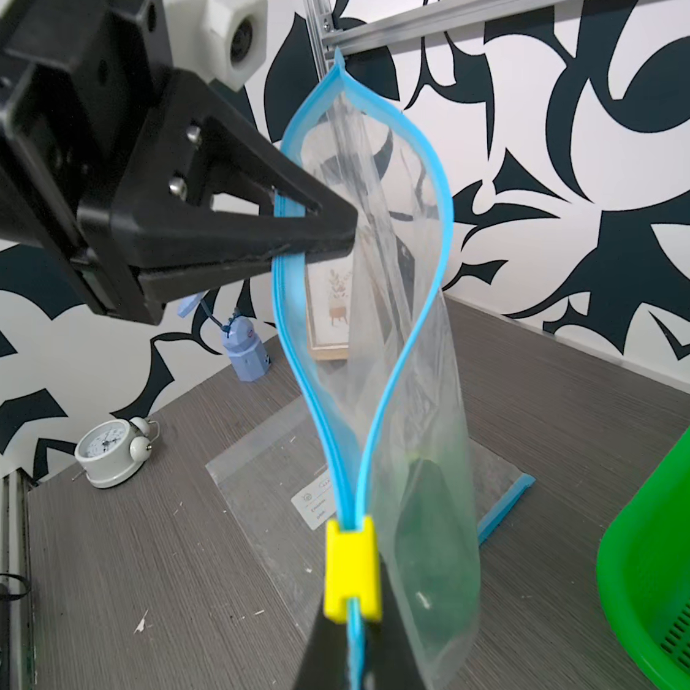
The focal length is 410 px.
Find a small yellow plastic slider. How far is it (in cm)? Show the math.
Position in the image: (353, 562)
Edges: (326, 571), (379, 568)
Size in pixels = sqrt((379 - 326)^2 + (571 - 568)^2) = 53 px
Actual size: about 1.1 cm
Distance from the camera = focal length * actual size / size in pixels = 410 * 1.1 / 53 = 8.5 cm
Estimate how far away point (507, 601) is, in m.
0.361
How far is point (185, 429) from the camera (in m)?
0.643
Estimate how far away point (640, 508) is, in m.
0.300
